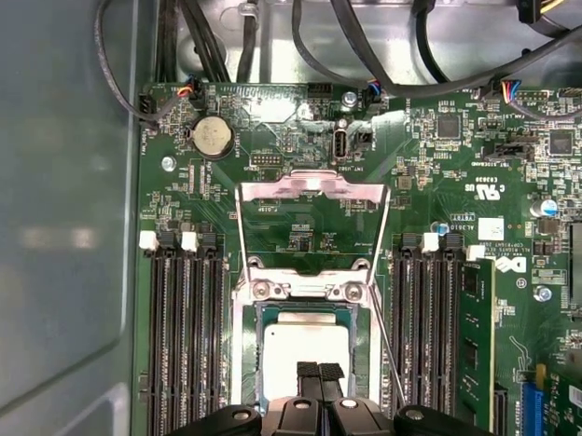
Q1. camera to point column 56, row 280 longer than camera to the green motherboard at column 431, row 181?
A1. no

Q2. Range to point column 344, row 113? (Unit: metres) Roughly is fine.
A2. 0.19 m

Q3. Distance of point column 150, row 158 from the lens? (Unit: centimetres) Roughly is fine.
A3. 20 cm

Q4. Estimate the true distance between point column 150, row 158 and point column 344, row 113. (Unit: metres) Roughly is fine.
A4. 0.11 m

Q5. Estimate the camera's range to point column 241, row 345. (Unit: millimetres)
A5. 189 mm

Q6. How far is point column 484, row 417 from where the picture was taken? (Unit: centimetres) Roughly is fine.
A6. 16 cm

